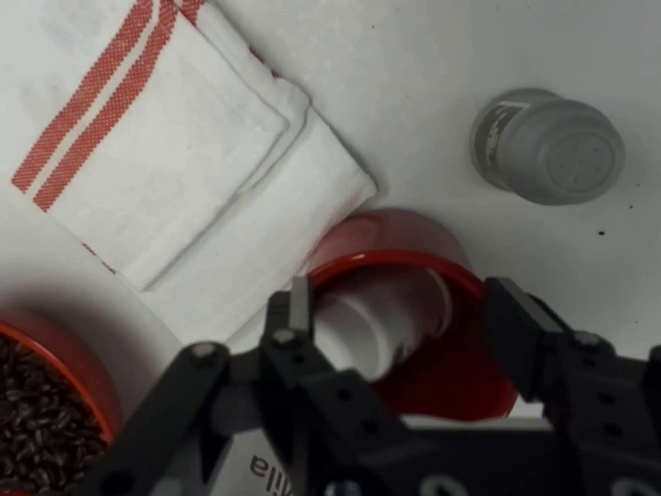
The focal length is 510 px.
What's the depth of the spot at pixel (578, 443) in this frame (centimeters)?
Approximately 8.4 cm
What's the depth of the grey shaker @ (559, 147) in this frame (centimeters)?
Approximately 16.6 cm
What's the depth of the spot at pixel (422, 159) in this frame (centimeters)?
Approximately 24.0 cm
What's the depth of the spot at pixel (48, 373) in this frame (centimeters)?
Approximately 28.1 cm
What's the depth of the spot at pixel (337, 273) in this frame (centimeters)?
Approximately 18.6 cm
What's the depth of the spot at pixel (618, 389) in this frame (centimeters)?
Approximately 10.1 cm
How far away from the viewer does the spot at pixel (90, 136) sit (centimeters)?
Approximately 24.4 cm
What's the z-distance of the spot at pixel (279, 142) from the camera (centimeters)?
Approximately 23.0 cm
